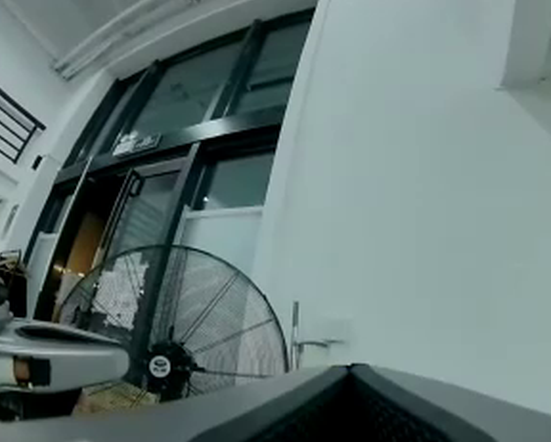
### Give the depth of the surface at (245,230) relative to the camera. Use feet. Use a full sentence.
Seen from the camera, the surface at (245,230) lies at a depth of 5.8 ft.

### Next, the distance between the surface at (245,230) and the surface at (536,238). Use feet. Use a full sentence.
From the surface at (245,230) to the surface at (536,238) it is 4.9 ft.

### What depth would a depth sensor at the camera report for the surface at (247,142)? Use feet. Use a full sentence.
Seen from the camera, the surface at (247,142) lies at a depth of 7.0 ft.

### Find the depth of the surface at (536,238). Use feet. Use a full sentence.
The surface at (536,238) is at a depth of 2.4 ft.

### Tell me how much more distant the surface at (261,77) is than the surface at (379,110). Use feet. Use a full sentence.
The depth of the surface at (261,77) exceeds that of the surface at (379,110) by 4.4 ft.

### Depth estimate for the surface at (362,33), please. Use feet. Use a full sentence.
The camera is separated from the surface at (362,33) by 5.6 ft.

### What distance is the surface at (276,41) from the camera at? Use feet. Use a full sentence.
The surface at (276,41) lies at roughly 9.6 ft from the camera.

